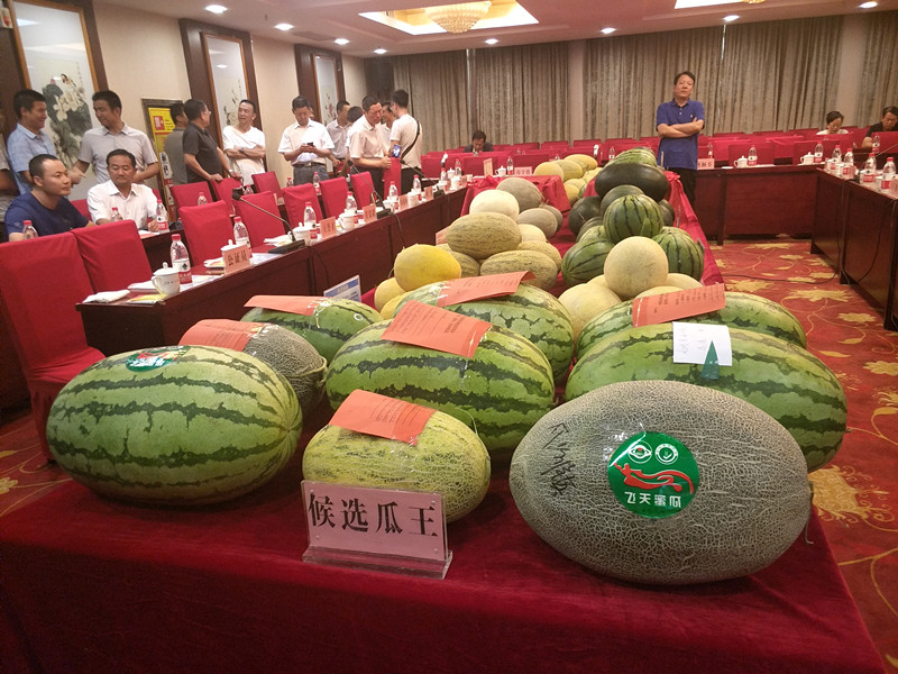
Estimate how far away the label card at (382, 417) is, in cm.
87.6
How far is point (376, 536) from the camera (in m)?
0.827
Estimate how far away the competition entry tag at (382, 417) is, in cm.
87.6
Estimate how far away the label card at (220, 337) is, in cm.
126.1
